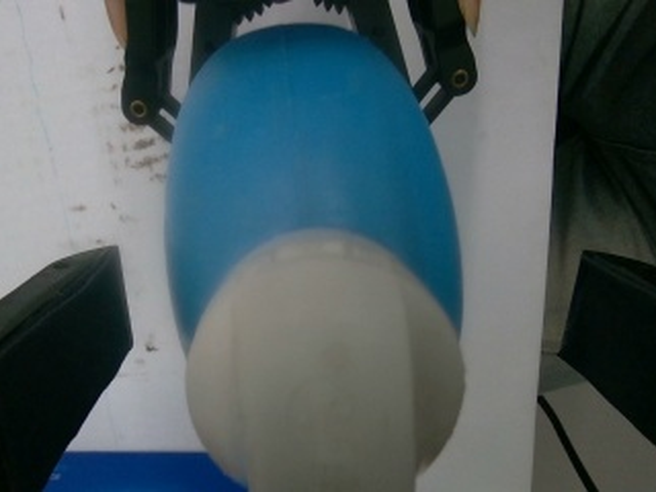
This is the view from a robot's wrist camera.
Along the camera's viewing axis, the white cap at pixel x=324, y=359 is 36 millimetres out.
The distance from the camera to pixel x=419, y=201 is 59 millimetres.
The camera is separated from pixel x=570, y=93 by 409 millimetres.
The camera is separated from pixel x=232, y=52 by 66 millimetres.
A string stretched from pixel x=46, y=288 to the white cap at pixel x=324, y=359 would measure 78 millimetres.
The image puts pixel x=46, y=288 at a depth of 88 millimetres.
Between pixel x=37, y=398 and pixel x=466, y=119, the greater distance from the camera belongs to pixel x=466, y=119.
